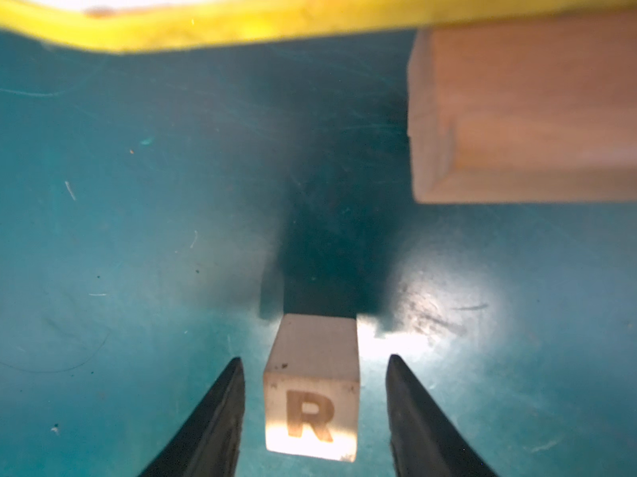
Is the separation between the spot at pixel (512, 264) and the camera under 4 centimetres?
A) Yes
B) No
B
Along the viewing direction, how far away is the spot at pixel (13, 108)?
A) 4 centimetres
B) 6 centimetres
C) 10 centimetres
C
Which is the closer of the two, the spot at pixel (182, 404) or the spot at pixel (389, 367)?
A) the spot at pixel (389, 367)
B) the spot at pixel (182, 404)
A
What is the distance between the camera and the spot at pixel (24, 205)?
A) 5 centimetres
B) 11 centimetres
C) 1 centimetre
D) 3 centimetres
B
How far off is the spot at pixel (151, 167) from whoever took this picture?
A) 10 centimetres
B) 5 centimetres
A
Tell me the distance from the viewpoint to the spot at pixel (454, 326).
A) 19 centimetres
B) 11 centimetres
B
